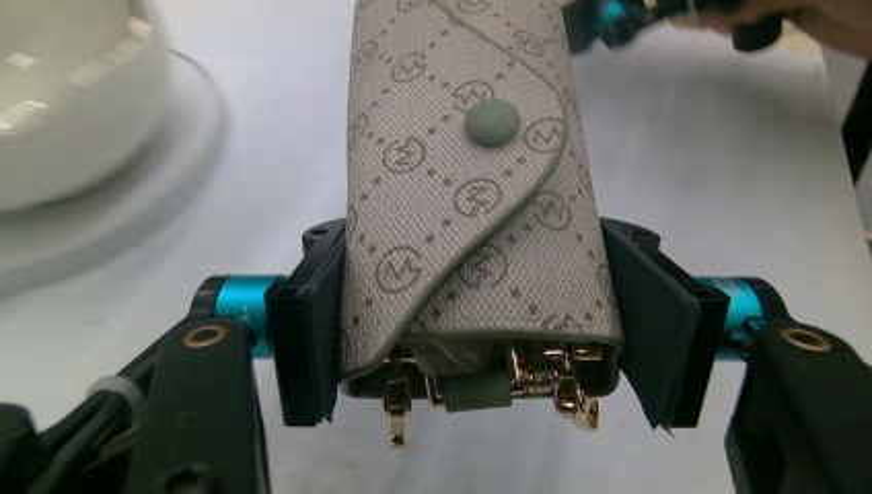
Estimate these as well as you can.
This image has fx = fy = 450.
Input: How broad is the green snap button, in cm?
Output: 1.1 centimetres.
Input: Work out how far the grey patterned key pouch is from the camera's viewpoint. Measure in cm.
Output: 8.5 centimetres.
